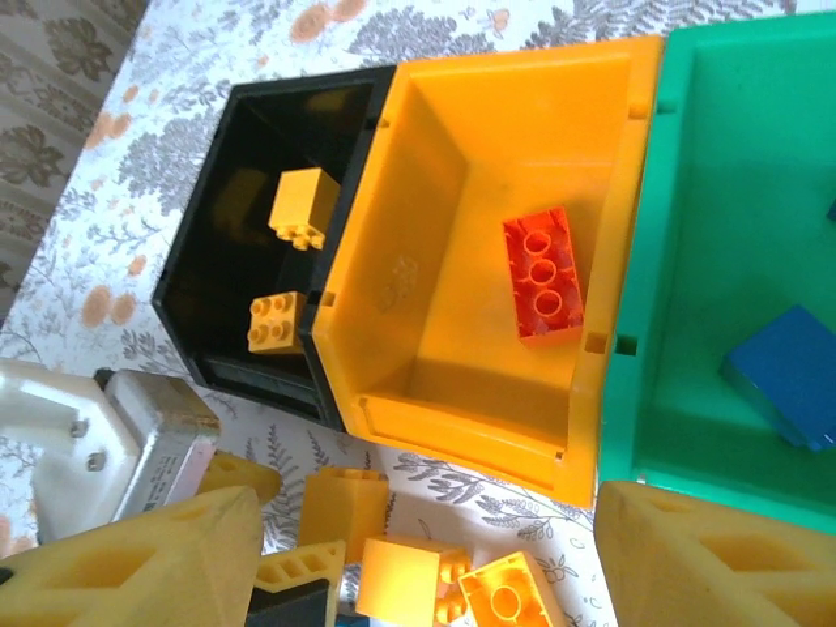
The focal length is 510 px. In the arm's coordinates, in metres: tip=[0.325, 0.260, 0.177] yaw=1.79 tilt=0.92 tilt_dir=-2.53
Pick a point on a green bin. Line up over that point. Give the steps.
Green bin: at (732, 196)
Where the gripper would land: (572, 510)
Offset right in the image ≈ 0.085 m
Offset up in the image ≈ 0.133 m
Image right, in the arm's axes = (cos(yaw), sin(yaw)) = (cos(1.79), sin(1.79)) = (-0.217, 0.976)
Image up, in the arm's axes = (-sin(yaw), cos(yaw)) = (-0.976, -0.217)
Move = offset right · image right + offset up · image up = 0.085 · (-0.217, 0.976) + 0.133 · (-0.976, -0.217) = (-0.148, 0.054) m
Goal = tip + move = (0.325, 0.260) + (-0.148, 0.054) = (0.177, 0.314) m
Distance to move = √((-0.148)² + 0.054²) = 0.158 m
Lined up before the move (within 0.02 m)? 0.158 ≥ 0.02, so no
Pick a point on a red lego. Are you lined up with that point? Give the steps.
Red lego: at (545, 272)
Where the gripper would land: (572, 510)
Offset right in the image ≈ -0.002 m
Offset up in the image ≈ 0.108 m
Image right, in the arm's axes = (cos(yaw), sin(yaw)) = (cos(1.79), sin(1.79)) = (-0.217, 0.976)
Image up, in the arm's axes = (-sin(yaw), cos(yaw)) = (-0.976, -0.217)
Move = offset right · image right + offset up · image up = -0.002 · (-0.217, 0.976) + 0.108 · (-0.976, -0.217) = (-0.105, -0.025) m
Goal = tip + move = (0.325, 0.260) + (-0.105, -0.025) = (0.220, 0.235) m
Distance to move = √((-0.105)² + (-0.025)²) = 0.108 m
Lined up (within 0.02 m)? 0.108 ≥ 0.02, so no
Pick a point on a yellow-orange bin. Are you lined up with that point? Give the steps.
Yellow-orange bin: at (444, 170)
Where the gripper would land: (572, 510)
Offset right in the image ≈ -0.046 m
Offset up in the image ≈ 0.175 m
Image right, in the arm's axes = (cos(yaw), sin(yaw)) = (cos(1.79), sin(1.79)) = (-0.217, 0.976)
Image up, in the arm's axes = (-sin(yaw), cos(yaw)) = (-0.976, -0.217)
Move = offset right · image right + offset up · image up = -0.046 · (-0.217, 0.976) + 0.175 · (-0.976, -0.217) = (-0.161, -0.083) m
Goal = tip + move = (0.325, 0.260) + (-0.161, -0.083) = (0.164, 0.177) m
Distance to move = √((-0.161)² + (-0.083)²) = 0.181 m
Lined up (within 0.02 m)? 0.181 ≥ 0.02, so no
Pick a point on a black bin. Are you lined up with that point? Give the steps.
Black bin: at (229, 247)
Where the gripper would land: (572, 510)
Offset right in the image ≈ -0.183 m
Offset up in the image ≈ 0.154 m
Image right, in the arm's axes = (cos(yaw), sin(yaw)) = (cos(1.79), sin(1.79)) = (-0.217, 0.976)
Image up, in the arm's axes = (-sin(yaw), cos(yaw)) = (-0.976, -0.217)
Move = offset right · image right + offset up · image up = -0.183 · (-0.217, 0.976) + 0.154 · (-0.976, -0.217) = (-0.111, -0.212) m
Goal = tip + move = (0.325, 0.260) + (-0.111, -0.212) = (0.214, 0.048) m
Distance to move = √((-0.111)² + (-0.212)²) = 0.239 m
Lined up (within 0.02 m)? 0.239 ≥ 0.02, so no
